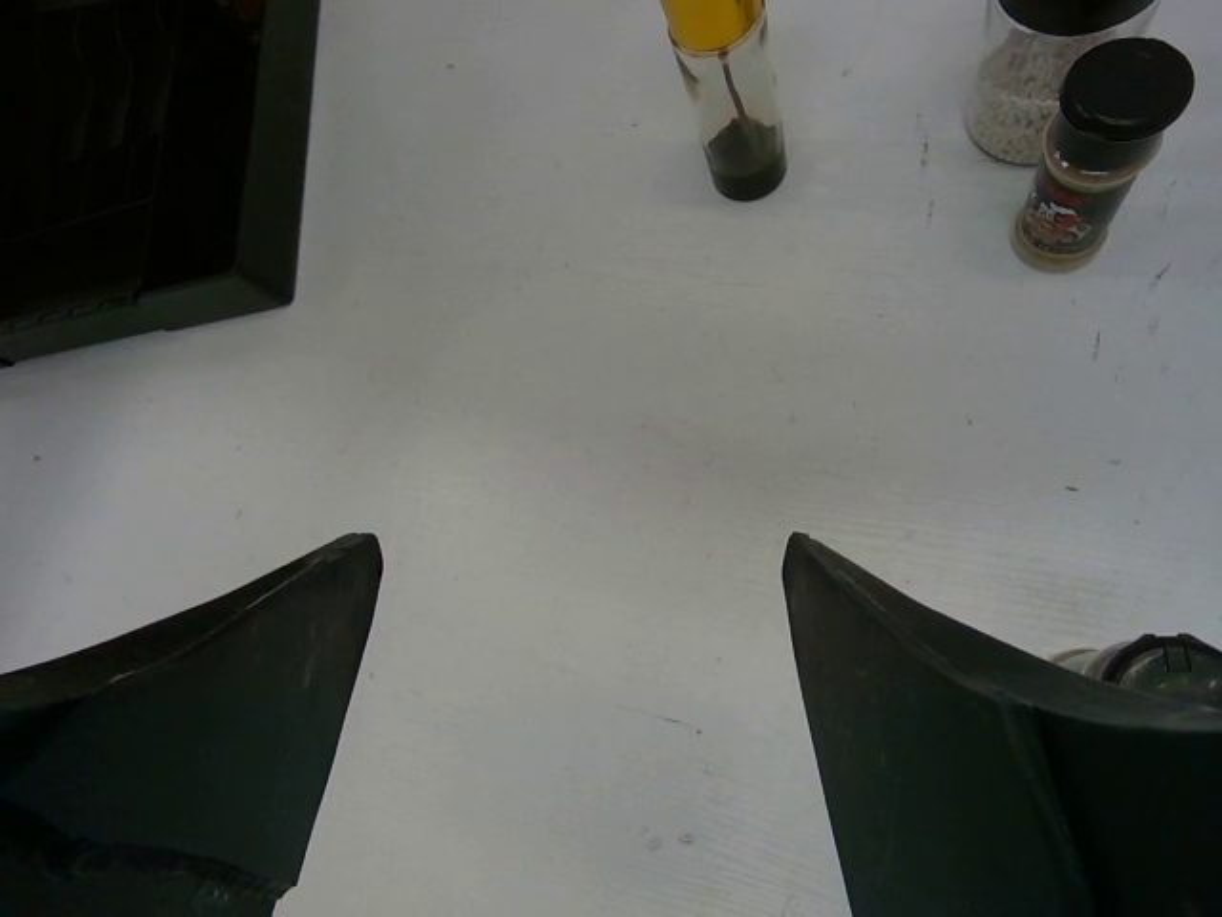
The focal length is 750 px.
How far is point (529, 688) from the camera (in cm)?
38.4
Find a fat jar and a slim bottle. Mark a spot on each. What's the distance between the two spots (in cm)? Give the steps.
Fat jar: pixel (1022, 86), depth ≈ 33.1 cm
Slim bottle: pixel (726, 86), depth ≈ 33.6 cm
Offset across the image ≈ 13.2 cm
Depth offset = 33.6 − 33.1 = 0.5 cm
Straight-line distance = √(offset across the image² + depth offset²) = √(13.2² + 0.5²) = 13.2 cm
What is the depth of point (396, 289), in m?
0.475
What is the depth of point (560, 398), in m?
0.421
